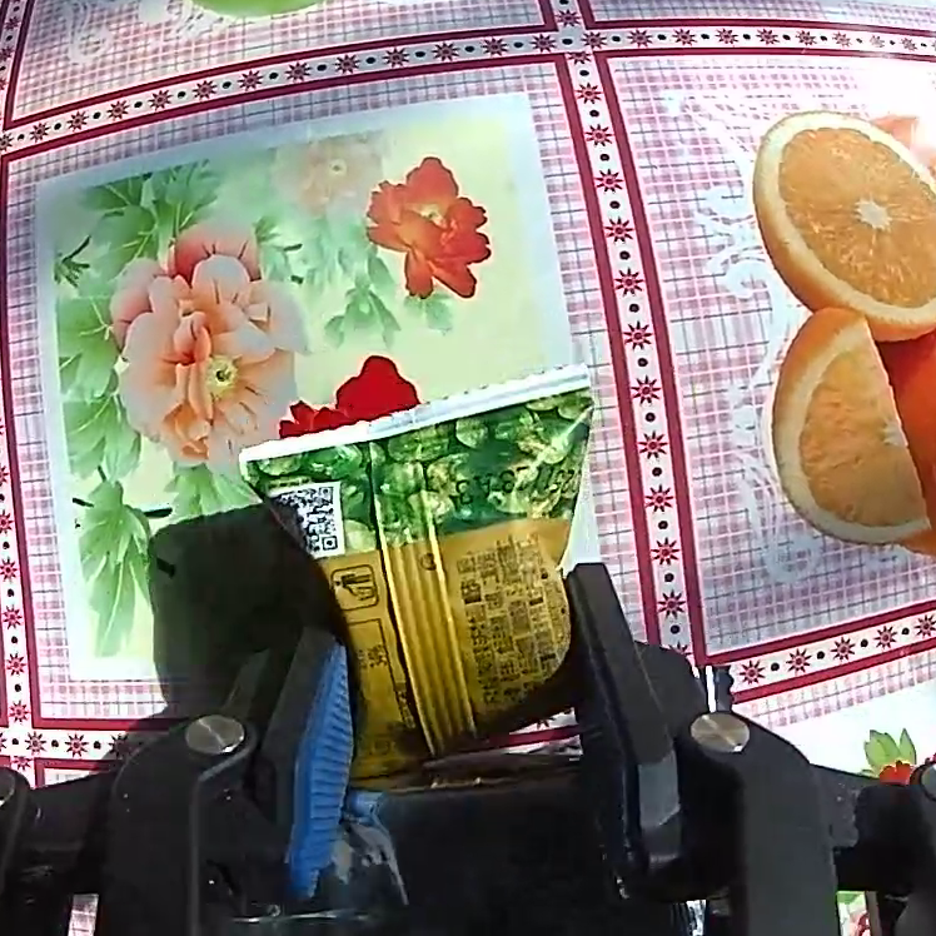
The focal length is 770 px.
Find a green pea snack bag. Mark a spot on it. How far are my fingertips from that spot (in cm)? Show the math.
Where the fingertips would meet: at (465, 587), depth: about 13.1 cm
Green pea snack bag: at (438, 512), depth: about 10.5 cm
Forward = object depth - fingertip depth = 10.5 - 13.1 = -2.6 cm
Right of the fingertips: about -0.4 cm
Down from the fingertips: about -1.7 cm
Straight-line distance = sqrt(forward^2 + right^2 + down^2) = sqrt((-2.6)^2 + (-0.4)^2 + (-1.7)^2) = 3.1 cm
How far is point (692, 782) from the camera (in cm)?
7.2
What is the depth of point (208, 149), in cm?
13.6
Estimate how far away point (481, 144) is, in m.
0.135
